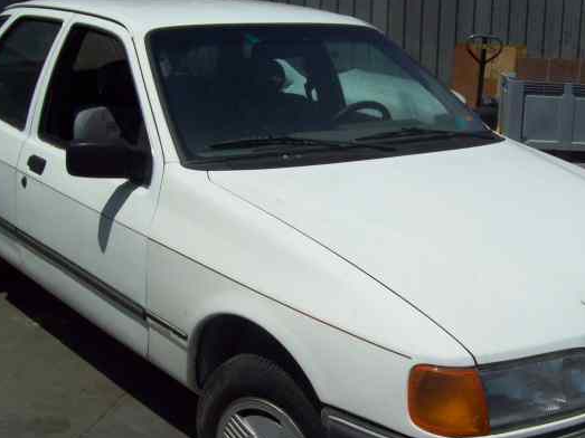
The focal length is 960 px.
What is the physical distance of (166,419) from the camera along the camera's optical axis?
3903mm

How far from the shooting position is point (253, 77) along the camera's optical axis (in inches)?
147

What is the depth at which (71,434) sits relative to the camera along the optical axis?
3785mm

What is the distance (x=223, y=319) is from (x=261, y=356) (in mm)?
192

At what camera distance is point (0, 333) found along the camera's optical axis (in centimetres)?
478

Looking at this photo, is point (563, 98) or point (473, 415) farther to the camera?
point (563, 98)

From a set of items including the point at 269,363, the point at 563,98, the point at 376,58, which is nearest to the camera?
the point at 269,363

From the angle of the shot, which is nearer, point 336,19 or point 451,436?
point 451,436

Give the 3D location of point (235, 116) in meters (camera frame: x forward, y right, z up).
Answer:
(3.58, -0.21, 0.38)

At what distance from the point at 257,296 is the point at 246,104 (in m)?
1.04

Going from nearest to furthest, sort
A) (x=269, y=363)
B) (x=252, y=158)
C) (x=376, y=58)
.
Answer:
1. (x=269, y=363)
2. (x=252, y=158)
3. (x=376, y=58)

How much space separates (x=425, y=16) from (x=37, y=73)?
742 cm

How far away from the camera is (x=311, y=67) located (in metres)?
4.04

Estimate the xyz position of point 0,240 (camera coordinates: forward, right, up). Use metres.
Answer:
(4.52, -1.34, -0.10)

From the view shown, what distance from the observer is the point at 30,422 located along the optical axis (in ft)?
12.7

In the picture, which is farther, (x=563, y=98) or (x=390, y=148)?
(x=563, y=98)

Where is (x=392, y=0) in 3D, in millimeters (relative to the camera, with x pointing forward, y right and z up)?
(11064, 1147, 2520)

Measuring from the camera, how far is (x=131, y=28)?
149 inches

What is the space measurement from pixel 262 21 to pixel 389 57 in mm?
674

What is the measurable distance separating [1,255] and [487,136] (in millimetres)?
2297

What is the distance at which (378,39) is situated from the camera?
441cm

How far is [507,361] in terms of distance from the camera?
244 cm

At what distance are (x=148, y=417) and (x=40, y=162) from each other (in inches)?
44.5
